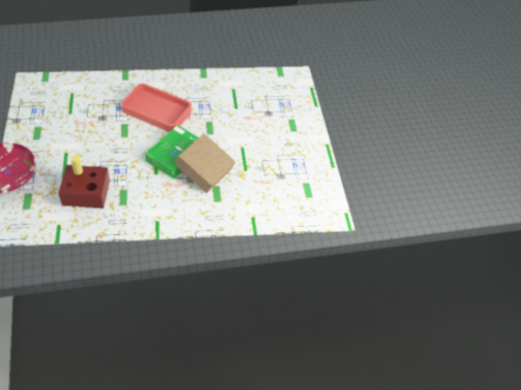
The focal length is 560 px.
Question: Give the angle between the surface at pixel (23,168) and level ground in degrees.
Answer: 0°

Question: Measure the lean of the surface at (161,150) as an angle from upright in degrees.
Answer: 90°

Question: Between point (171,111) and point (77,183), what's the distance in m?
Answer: 0.249 meters

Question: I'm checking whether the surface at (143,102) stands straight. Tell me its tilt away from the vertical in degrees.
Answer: 90°

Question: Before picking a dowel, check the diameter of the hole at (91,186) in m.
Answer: 0.018 meters

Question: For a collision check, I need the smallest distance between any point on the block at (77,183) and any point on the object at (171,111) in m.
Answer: 0.148 meters

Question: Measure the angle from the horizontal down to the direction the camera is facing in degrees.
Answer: 51°

